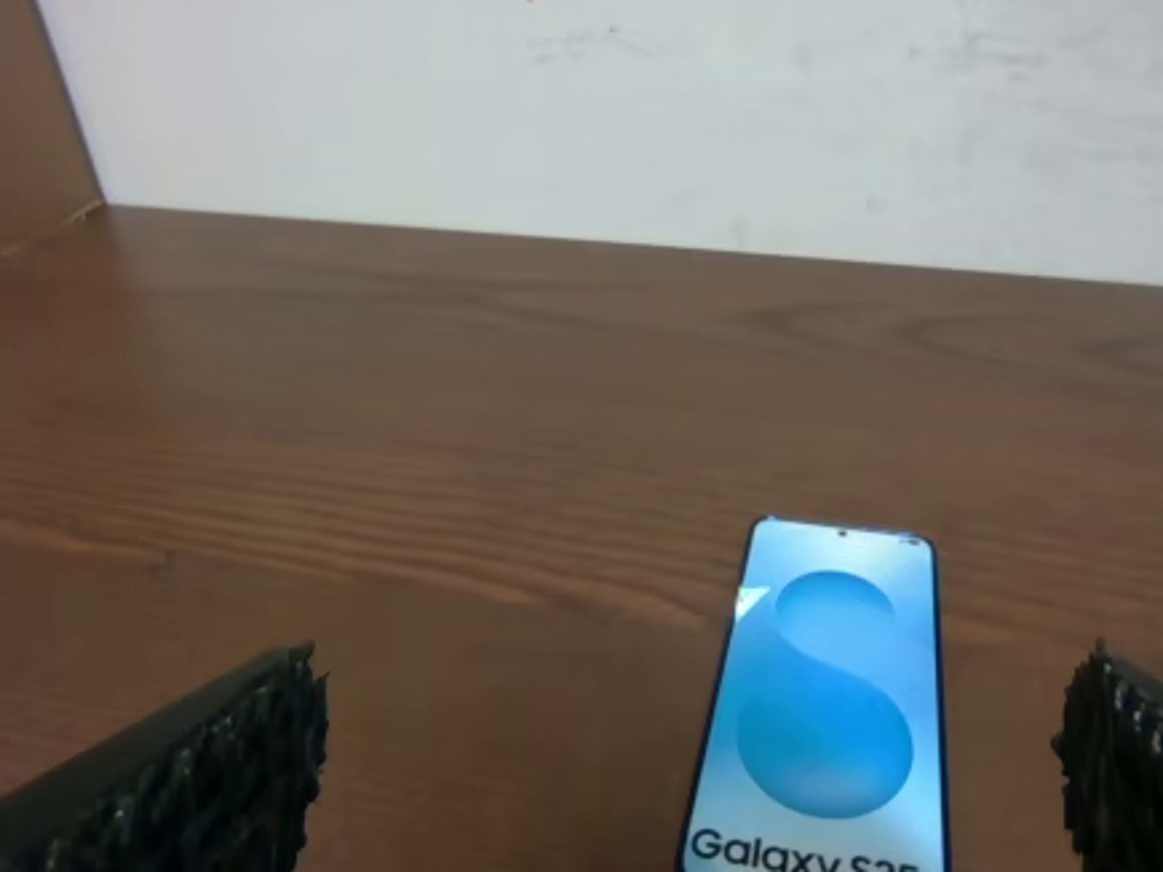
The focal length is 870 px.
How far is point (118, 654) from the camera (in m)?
0.304
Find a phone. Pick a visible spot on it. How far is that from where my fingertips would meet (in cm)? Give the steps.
Where the fingertips would meet: pixel (693, 699), depth ~ 9.5 cm
Phone: pixel (816, 795), depth ~ 25.6 cm
Forward = object depth - fingertip depth = 25.6 - 9.5 = 16.1 cm
Right of the fingertips ~ 3.5 cm
Down from the fingertips ~ 8.6 cm
Total distance = sqrt(forward**2 + right**2 + down**2) = sqrt(16.1**2 + 3.5**2 + 8.6**2) = 18.6 cm
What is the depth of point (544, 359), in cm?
48.7
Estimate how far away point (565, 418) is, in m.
0.437
